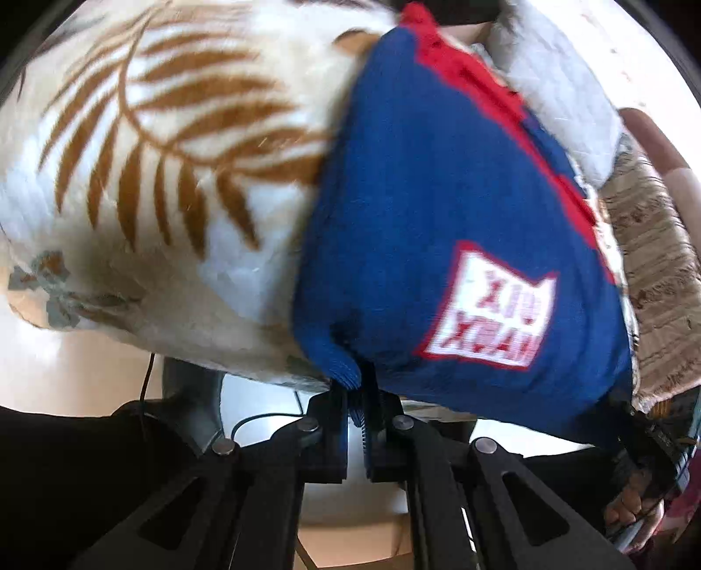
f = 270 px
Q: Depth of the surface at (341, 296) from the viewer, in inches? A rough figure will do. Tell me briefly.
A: The surface at (341, 296) has a depth from the camera of 3 inches.
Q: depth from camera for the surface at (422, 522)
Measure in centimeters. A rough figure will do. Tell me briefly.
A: In this image, the depth of the surface at (422, 522) is roughly 4 centimeters.
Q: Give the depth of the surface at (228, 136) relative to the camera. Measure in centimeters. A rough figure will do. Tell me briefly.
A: The camera sees the surface at (228, 136) at a depth of 6 centimeters.
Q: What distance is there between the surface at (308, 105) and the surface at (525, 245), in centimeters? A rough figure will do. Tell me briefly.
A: As the crow flies, the surface at (308, 105) to the surface at (525, 245) is 11 centimeters.
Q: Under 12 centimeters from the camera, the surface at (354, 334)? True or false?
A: True
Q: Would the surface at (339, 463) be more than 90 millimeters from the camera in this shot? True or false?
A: False
